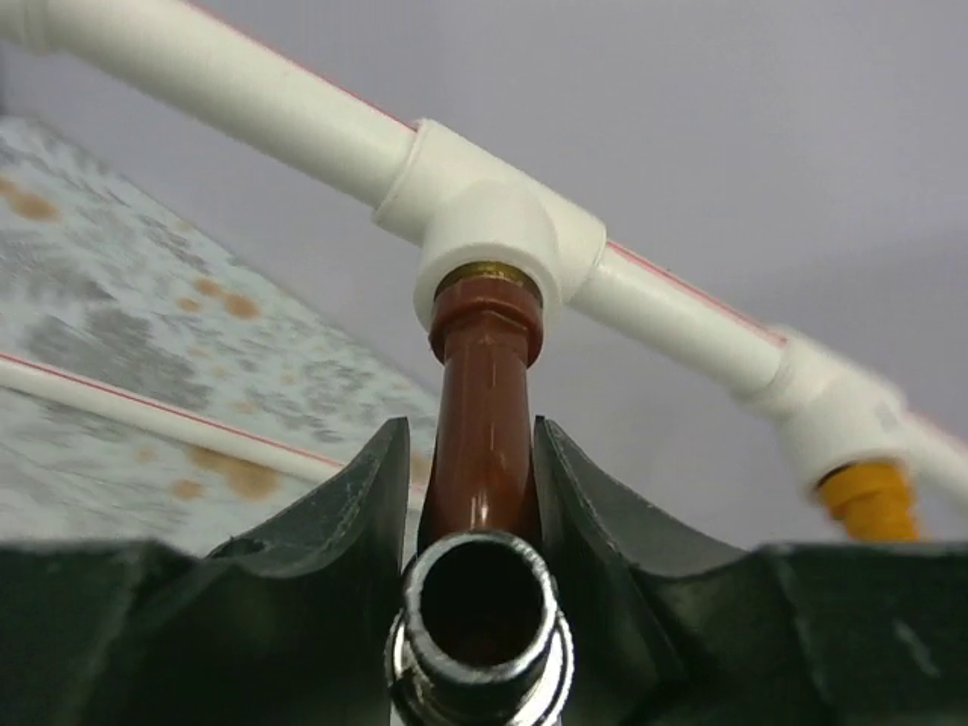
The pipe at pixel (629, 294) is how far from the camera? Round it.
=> 7 inches
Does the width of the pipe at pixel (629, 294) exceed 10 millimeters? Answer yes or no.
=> Yes
